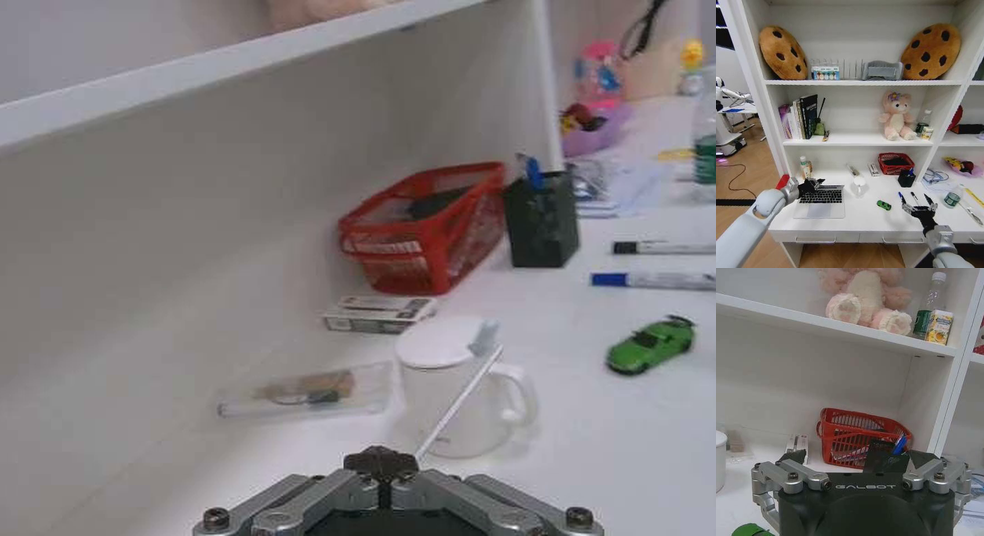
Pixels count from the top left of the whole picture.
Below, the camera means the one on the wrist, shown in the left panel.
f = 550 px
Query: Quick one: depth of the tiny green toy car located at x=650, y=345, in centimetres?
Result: 48.9 cm
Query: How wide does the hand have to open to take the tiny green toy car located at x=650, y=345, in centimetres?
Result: 3.6 cm
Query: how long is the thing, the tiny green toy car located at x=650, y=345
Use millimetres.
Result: 85 mm
